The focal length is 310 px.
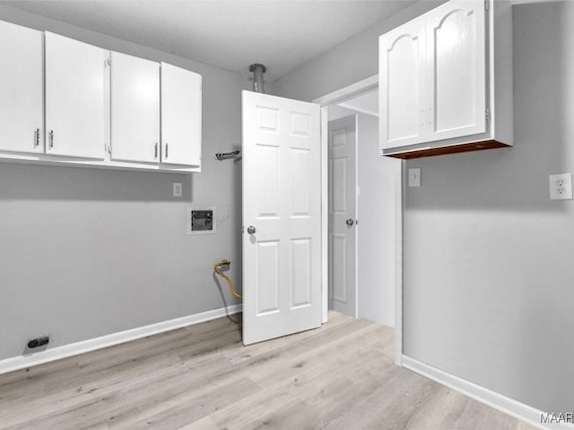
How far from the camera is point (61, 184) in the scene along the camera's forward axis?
2.31 meters

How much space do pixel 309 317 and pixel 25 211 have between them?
2405mm

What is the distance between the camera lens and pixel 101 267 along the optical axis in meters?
2.48

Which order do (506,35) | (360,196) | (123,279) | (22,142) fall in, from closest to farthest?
1. (506,35)
2. (22,142)
3. (123,279)
4. (360,196)

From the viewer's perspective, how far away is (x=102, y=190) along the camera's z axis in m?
2.49

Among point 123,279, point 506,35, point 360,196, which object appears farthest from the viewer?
point 360,196

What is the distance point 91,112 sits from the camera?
2133 mm

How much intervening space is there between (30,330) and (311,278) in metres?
2.21

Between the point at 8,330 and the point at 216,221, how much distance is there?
5.79 feet

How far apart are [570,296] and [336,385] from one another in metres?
1.34

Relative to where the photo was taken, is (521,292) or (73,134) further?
(73,134)

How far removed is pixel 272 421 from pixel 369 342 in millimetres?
1210

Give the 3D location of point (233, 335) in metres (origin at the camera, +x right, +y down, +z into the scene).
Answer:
(-0.48, 1.08, 2.71)

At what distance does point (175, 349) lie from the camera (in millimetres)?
2437

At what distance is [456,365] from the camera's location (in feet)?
6.33

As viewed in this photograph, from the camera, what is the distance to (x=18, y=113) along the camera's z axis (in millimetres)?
1881

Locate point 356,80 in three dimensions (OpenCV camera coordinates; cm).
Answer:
(58, -113, 257)

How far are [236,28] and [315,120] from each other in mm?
1002

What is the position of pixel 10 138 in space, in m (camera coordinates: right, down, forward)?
(-1.71, -0.47, 1.86)

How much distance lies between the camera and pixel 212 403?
1.76m

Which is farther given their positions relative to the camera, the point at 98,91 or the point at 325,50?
the point at 325,50

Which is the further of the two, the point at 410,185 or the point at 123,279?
the point at 123,279

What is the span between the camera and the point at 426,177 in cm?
207
